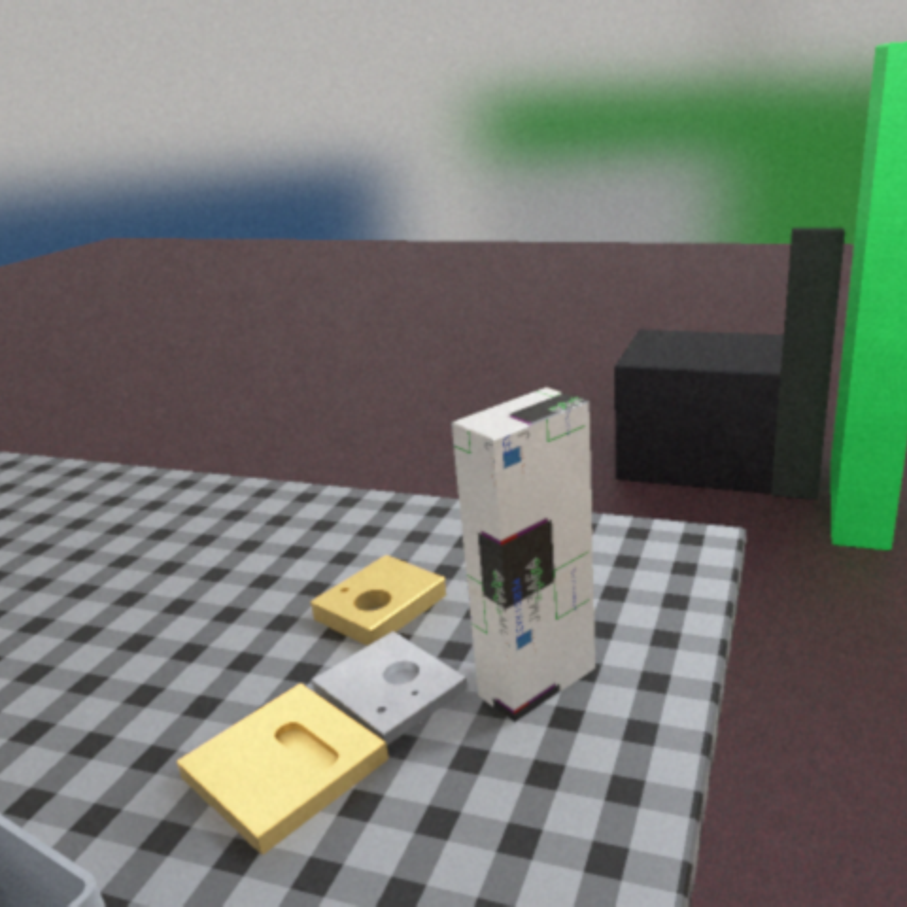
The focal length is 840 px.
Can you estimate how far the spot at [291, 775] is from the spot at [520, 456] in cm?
About 20 cm
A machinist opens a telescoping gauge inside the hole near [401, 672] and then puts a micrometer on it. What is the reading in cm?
About 2 cm
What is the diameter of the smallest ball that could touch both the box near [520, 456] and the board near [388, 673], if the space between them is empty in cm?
About 1 cm
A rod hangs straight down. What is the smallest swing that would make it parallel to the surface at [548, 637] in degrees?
About 0°
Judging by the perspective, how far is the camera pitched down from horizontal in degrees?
About 24°
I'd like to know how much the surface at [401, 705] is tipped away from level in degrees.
About 1°
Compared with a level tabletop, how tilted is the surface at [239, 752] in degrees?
About 0°
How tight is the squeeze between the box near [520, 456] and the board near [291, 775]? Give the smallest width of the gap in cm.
About 7 cm
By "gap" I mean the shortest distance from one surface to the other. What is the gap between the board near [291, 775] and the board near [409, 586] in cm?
About 6 cm
